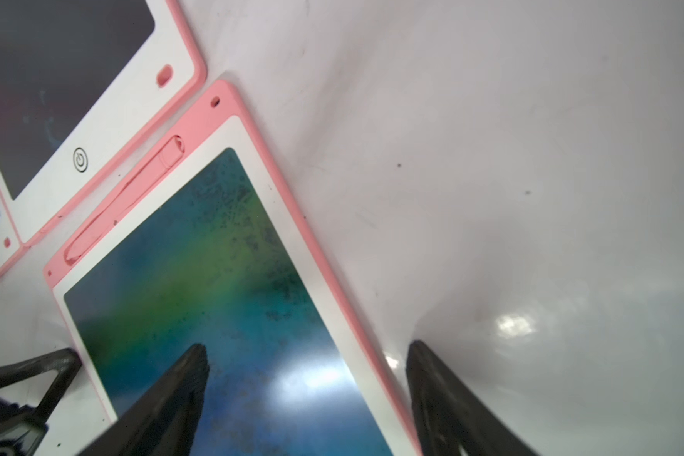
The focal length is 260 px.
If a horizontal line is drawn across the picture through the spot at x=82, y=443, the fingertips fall above it.
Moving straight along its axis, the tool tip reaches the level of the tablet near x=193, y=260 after 4.0 centimetres.
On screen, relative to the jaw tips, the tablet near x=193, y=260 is higher.
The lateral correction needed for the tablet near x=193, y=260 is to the left.
